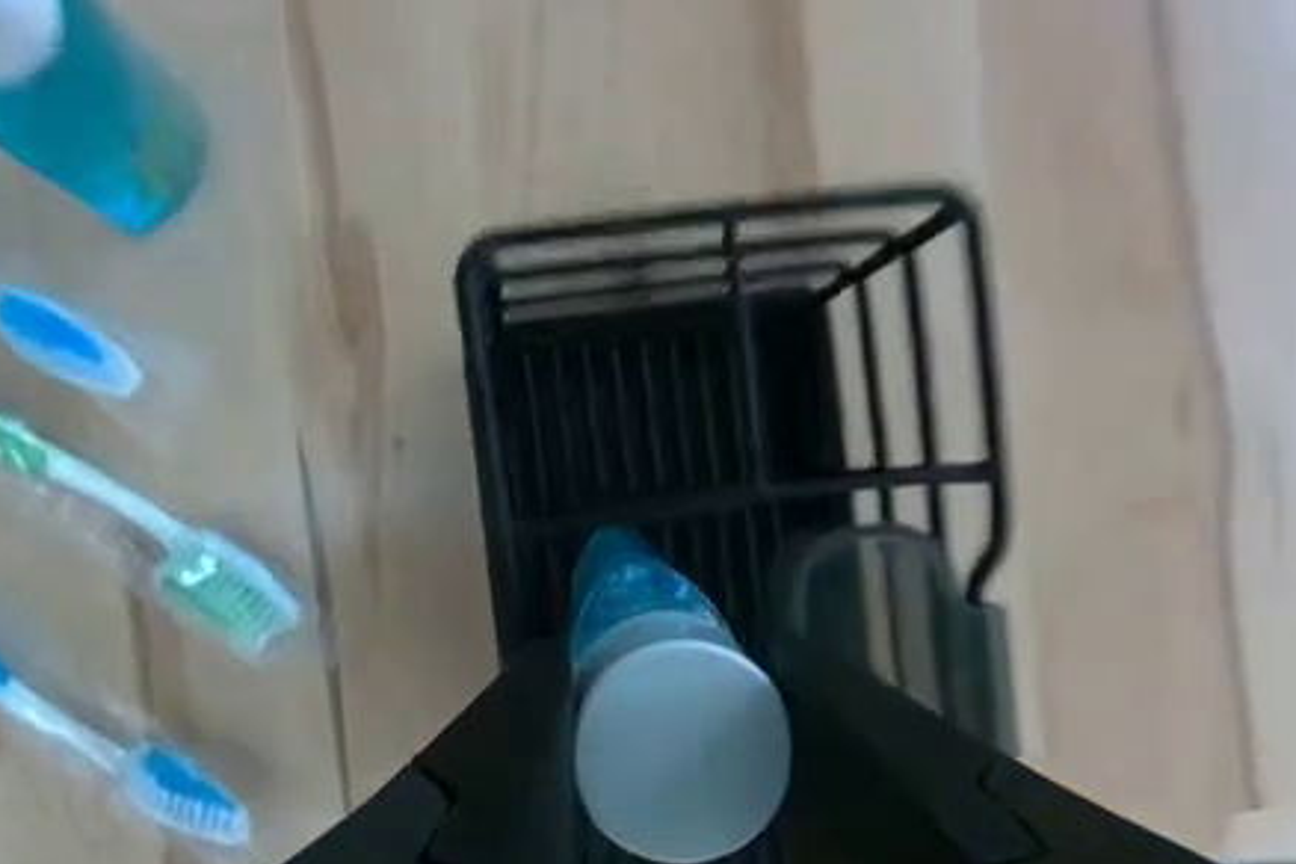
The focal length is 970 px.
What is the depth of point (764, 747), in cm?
9.2
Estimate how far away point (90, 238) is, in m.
0.220
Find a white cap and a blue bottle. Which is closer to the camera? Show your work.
White cap: at (684, 741), depth ≈ 9.1 cm
Blue bottle: at (54, 84), depth ≈ 16.0 cm
Comparison: 9.1 < 16.0
Answer: white cap
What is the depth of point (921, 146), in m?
0.234
